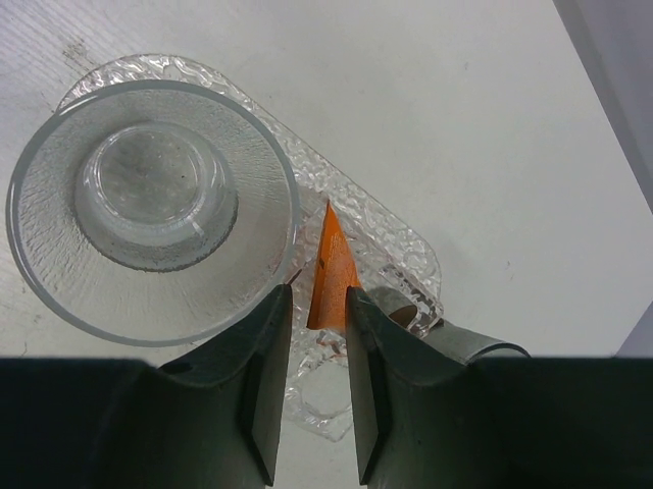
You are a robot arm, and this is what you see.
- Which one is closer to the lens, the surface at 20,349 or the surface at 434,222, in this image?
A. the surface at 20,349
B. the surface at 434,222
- A
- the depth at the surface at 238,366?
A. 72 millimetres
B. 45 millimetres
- A
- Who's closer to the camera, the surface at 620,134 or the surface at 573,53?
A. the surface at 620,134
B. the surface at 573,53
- B
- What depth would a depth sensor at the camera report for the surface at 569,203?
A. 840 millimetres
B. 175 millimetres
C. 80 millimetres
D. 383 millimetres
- D
